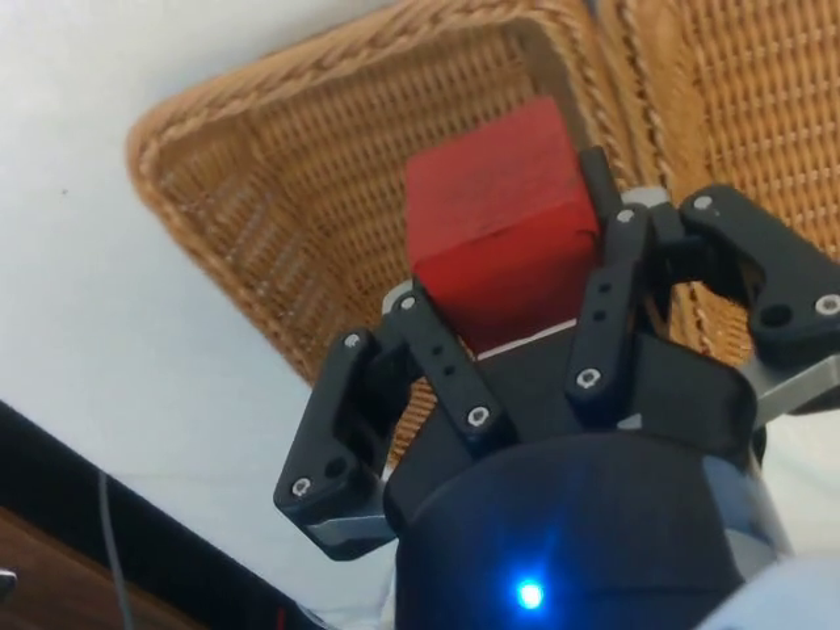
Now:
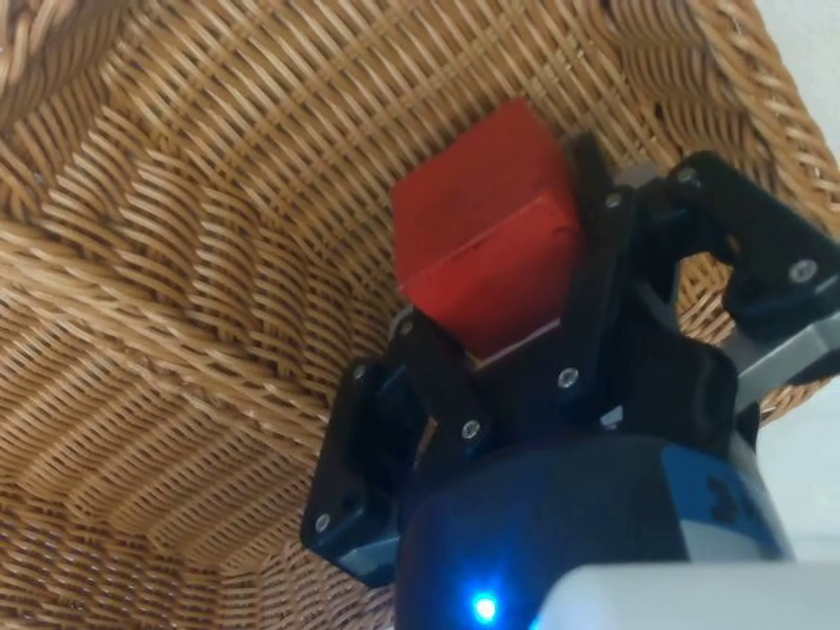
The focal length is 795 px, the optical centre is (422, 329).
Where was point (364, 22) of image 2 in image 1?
out of view
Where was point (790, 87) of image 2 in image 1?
out of view
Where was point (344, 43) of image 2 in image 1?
out of view
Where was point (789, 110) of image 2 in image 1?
out of view
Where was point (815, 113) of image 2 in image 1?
out of view
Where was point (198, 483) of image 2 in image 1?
hidden
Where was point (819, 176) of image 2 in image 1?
out of view
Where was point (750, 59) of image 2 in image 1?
out of view
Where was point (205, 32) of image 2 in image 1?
out of view
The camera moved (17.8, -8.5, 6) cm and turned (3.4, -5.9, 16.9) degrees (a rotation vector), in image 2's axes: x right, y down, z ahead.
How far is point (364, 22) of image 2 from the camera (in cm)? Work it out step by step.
Same point in image 1: out of view, so can't triangulate
Depth ~ 24.3 cm
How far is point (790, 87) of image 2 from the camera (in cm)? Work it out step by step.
Same point in image 1: out of view, so can't triangulate
Depth ~ 22.8 cm
